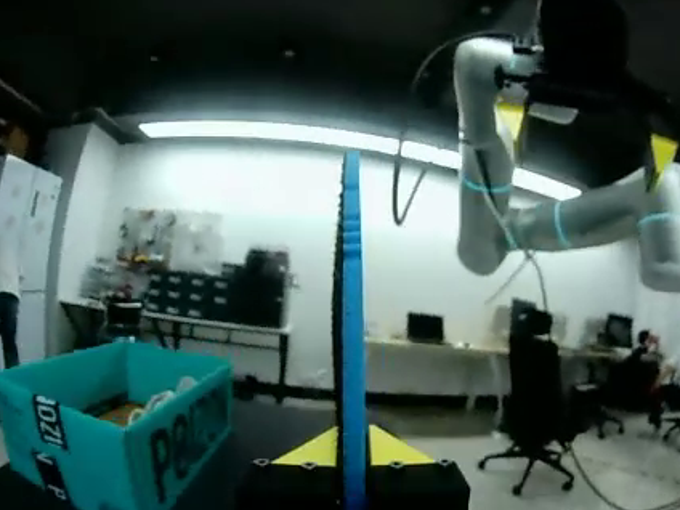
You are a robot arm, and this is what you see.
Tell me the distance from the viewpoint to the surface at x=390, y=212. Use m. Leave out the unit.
3.334
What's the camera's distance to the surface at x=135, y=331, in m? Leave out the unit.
2.405
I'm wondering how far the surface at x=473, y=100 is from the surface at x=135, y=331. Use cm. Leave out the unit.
286.7
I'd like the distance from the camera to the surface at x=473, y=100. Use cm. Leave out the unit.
39.5
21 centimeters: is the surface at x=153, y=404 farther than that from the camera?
Yes.
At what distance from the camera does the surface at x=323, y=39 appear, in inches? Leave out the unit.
106.2
